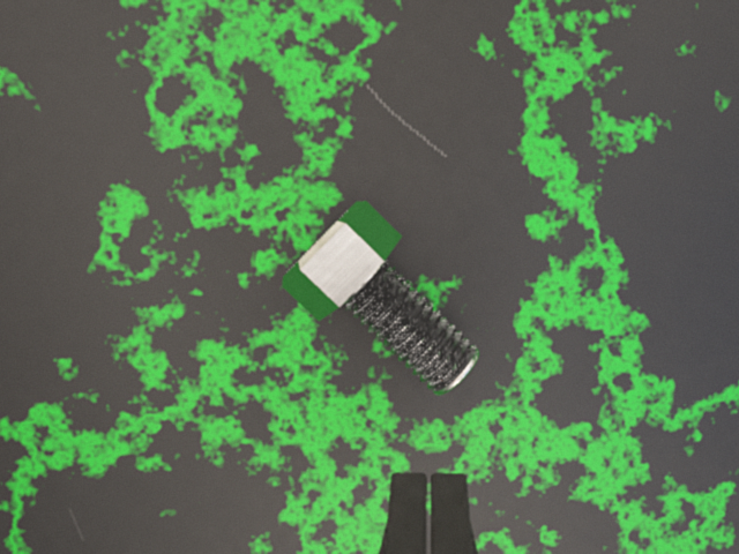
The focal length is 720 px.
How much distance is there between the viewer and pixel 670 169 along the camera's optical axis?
23.3 cm

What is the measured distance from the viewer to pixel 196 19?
22.3 cm

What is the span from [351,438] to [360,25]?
133 millimetres

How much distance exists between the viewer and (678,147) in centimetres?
23.3

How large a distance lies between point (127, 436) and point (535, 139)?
163mm

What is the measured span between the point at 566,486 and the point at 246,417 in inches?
4.34

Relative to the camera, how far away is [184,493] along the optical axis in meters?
0.24

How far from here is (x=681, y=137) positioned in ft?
0.76

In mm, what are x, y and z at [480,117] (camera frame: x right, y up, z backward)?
(36, 51, -229)

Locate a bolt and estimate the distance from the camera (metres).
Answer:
(379,297), 0.212 metres

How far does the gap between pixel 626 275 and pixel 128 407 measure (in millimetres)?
168

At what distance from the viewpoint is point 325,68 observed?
22.6 cm

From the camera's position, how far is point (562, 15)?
22.7 cm

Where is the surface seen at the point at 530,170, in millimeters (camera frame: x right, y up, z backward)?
(52, 35, -232)

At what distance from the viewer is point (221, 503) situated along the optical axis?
238 mm
